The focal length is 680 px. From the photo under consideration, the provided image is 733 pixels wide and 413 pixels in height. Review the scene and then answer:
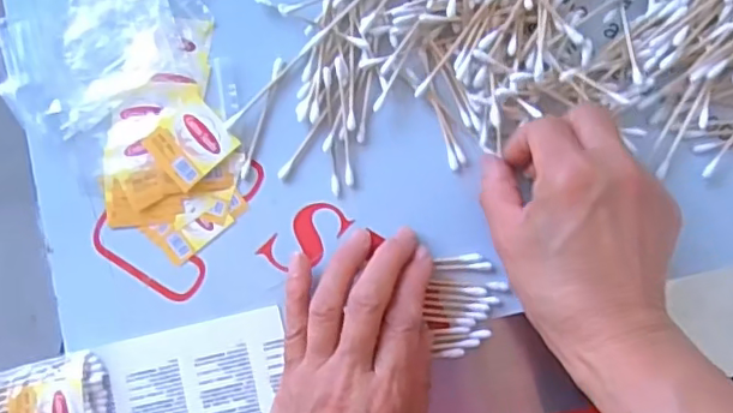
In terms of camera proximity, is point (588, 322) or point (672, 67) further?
point (672, 67)

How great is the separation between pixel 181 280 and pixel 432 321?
142 millimetres

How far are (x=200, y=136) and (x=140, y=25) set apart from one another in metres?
0.077

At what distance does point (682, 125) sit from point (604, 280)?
12.7cm

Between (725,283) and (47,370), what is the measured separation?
1.219 feet

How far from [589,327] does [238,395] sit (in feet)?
0.633

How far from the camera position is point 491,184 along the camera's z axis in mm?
359

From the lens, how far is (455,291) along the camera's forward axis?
37.8 cm

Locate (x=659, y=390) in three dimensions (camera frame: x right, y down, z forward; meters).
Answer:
(0.112, 0.071, 0.275)

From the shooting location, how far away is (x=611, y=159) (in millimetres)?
310

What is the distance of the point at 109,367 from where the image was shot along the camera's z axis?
380 mm

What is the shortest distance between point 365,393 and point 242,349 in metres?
0.081

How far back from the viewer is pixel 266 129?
38.4 centimetres

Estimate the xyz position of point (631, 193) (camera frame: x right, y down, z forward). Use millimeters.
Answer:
(114, -6, 305)

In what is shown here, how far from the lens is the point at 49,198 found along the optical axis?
385mm

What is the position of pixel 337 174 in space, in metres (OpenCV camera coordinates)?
(-0.017, -0.018, 0.381)

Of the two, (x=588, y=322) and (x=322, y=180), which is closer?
(x=588, y=322)

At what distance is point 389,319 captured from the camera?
0.350 m

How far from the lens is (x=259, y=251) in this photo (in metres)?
0.383

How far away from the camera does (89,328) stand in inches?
15.02
